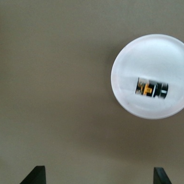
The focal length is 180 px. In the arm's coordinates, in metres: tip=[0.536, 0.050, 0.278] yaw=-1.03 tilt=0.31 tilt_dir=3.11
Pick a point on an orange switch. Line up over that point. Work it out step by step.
Orange switch: at (150, 90)
Going straight down, the gripper lands at: (127, 87)
Error right in the picture ≈ 0.049 m
Error up in the picture ≈ 0.002 m
Picture right, in the arm's axes = (cos(yaw), sin(yaw)) = (cos(-1.03), sin(-1.03)) = (0.515, -0.857)
Picture up, in the arm's axes = (-sin(yaw), cos(yaw)) = (0.857, 0.515)
Move = error right × picture right + error up × picture up = 0.049 × (0.515, -0.857) + 0.002 × (0.857, 0.515) = (0.027, -0.041) m
Goal = tip + move = (0.536, 0.050) + (0.027, -0.041) = (0.563, 0.009) m
Distance to move = √(0.027² + (-0.041)²) = 0.049 m
Lined up before the move (within 0.02 m)? 0.049 ≥ 0.02, so no
